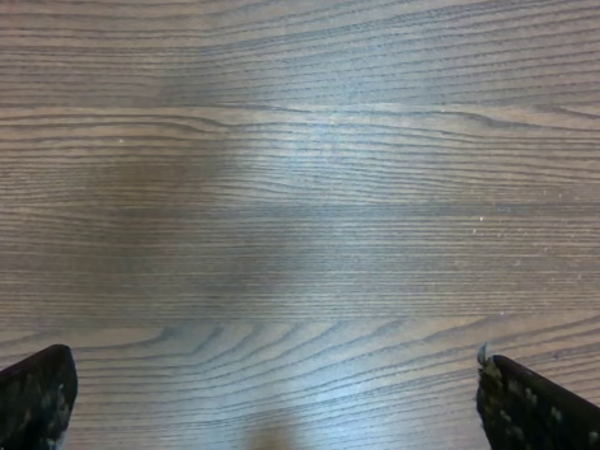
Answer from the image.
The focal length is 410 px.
In this image, is the spot at pixel (402, 276) over 21 in away from the camera?
A) Yes
B) No
B
From the camera, how far is the spot at pixel (496, 252)?
A) 27.3 in
B) 6.1 in
C) 12.9 in
D) 2.9 in
C
What's the z-distance of the spot at pixel (167, 273) from the camera?
A) 30.6 in
B) 7.4 in
C) 19.1 in
D) 11.9 in
D
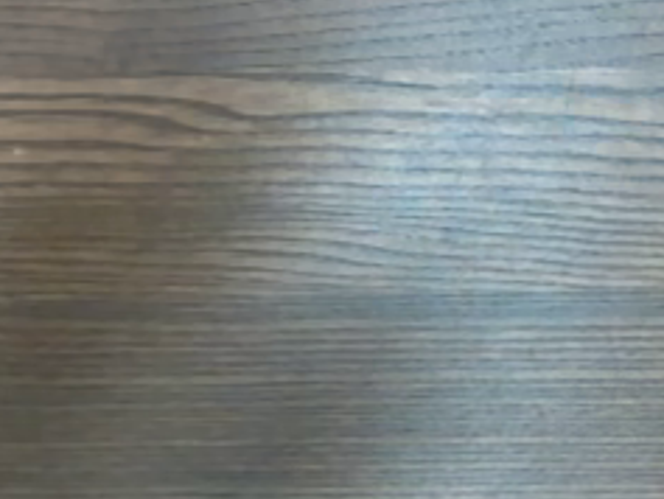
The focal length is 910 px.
In this image, is the spot at pixel (525, 483) over 9 in away from the camera?
A) Yes
B) No
A
From the camera, how far is the spot at pixel (133, 217)?
A) 11.9 in
B) 5.4 in
A
What's the z-distance of the spot at pixel (427, 326) from the camera?
A) 12.0 in
B) 7.3 in
C) 4.4 in
D) 19.8 in
A
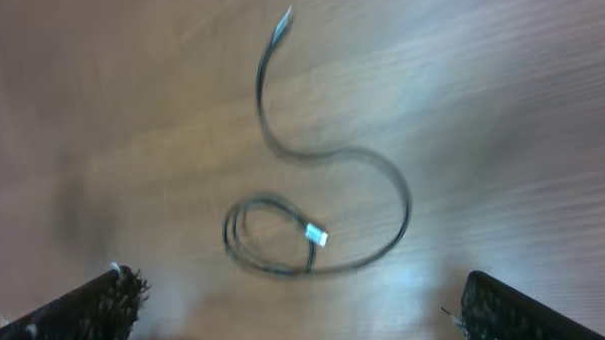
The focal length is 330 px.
In this image, is the spot at pixel (518, 53) over 20 in away from the camera?
A) No
B) Yes
A
From the camera, how far is the spot at pixel (15, 42)?
A) 22.2 in
B) 12.0 in
A
What's the z-distance of the spot at pixel (365, 185) from the camera?
A) 14.6 in
B) 6.3 in
C) 9.6 in
A
